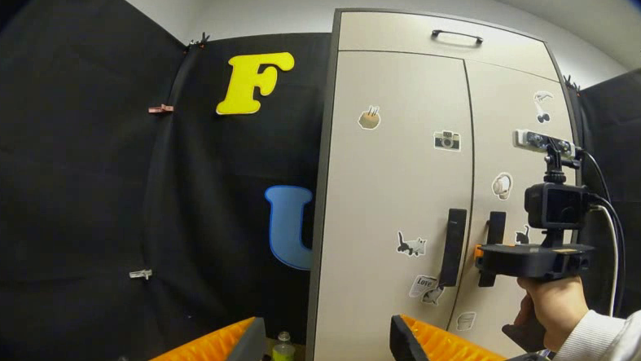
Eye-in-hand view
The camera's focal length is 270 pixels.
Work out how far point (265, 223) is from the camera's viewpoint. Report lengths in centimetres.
89.3 cm
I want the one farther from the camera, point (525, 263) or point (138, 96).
point (138, 96)
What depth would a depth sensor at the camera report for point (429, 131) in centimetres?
43.7 cm
